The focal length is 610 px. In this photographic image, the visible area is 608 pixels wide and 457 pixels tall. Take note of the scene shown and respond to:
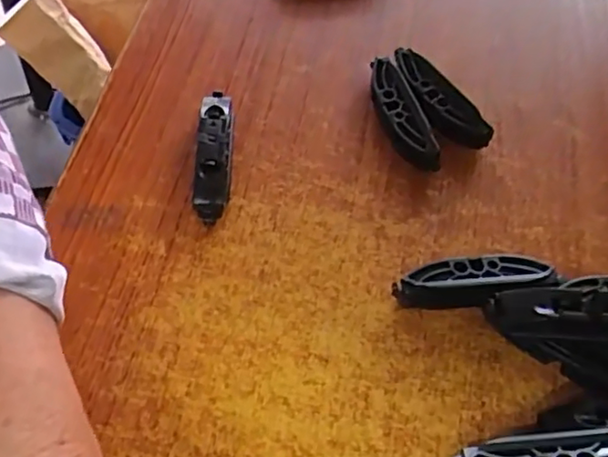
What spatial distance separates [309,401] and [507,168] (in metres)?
0.17

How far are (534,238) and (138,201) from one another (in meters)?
0.21

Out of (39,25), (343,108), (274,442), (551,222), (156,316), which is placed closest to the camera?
(274,442)

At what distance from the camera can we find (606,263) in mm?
314

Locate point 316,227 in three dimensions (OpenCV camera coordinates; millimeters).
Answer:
(7, 0, 317)

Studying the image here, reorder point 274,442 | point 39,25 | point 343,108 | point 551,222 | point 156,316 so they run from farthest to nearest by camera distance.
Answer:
point 39,25, point 343,108, point 551,222, point 156,316, point 274,442

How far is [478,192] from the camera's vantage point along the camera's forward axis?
332 millimetres

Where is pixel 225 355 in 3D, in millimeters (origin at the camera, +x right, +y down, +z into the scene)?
(-36, 58, 279)

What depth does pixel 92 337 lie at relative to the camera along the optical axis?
28.2 cm

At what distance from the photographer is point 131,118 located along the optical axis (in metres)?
0.35

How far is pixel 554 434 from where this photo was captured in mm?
248

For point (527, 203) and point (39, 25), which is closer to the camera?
point (527, 203)

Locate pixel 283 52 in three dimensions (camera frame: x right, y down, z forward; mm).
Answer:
(-13, -108, 370)

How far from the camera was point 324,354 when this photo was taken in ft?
0.93

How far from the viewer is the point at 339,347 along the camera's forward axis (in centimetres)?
28.5

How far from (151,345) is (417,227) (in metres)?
0.15

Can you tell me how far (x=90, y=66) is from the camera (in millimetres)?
663

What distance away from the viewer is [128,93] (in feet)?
1.16

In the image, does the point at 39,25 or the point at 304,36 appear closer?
the point at 304,36

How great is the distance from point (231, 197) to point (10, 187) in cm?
11.4

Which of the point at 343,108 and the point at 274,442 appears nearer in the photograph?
the point at 274,442

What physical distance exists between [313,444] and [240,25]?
0.26 metres

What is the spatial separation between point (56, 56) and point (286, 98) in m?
0.41
